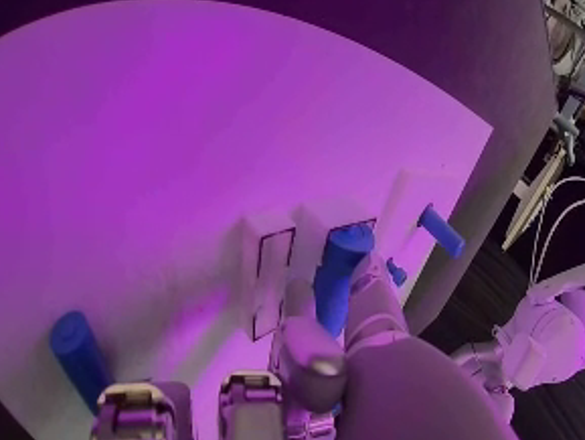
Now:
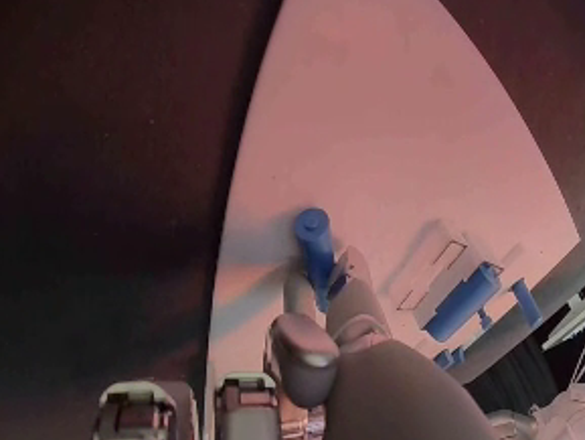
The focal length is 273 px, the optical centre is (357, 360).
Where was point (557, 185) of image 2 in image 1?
[424, 77]
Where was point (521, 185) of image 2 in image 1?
[357, 104]
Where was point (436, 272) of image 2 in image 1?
[274, 282]
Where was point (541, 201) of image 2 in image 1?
[407, 108]
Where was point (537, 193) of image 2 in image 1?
[393, 101]
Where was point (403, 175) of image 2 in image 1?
[143, 221]
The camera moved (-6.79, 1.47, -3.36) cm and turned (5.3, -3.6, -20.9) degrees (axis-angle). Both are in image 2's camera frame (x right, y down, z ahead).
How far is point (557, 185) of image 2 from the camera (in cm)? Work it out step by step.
In image 1: (424, 77)
Lens distortion: too large to triangulate
Depth by eye ≈ 16.0 cm
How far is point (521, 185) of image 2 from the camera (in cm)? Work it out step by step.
In image 1: (357, 104)
Lens distortion: too large to triangulate
Depth by eye ≈ 14.3 cm
